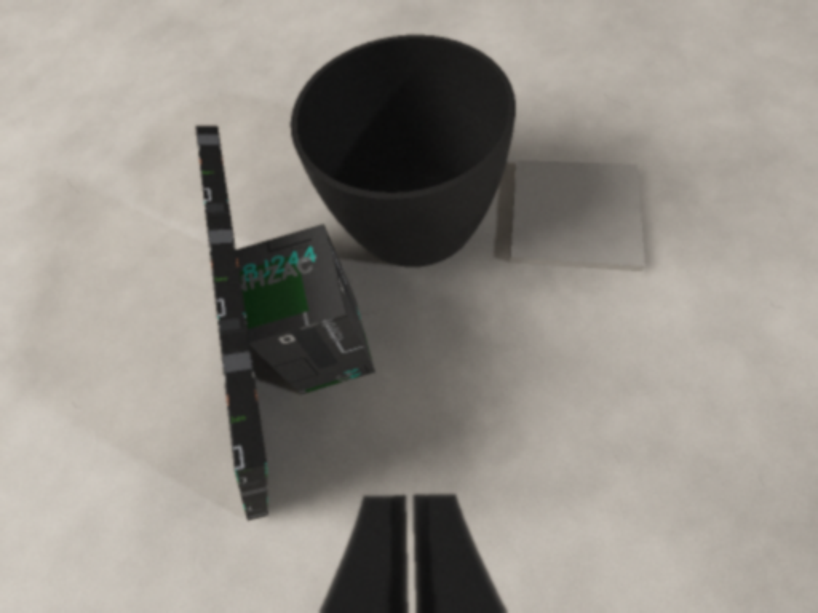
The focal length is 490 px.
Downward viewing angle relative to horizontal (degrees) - 63°
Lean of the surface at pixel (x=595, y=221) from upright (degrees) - 90°
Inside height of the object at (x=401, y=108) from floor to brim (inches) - 2.8 in
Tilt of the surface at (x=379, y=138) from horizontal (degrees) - 76°
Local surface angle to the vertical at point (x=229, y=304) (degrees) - 70°
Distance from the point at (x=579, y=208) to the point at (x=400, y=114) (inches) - 4.5 in
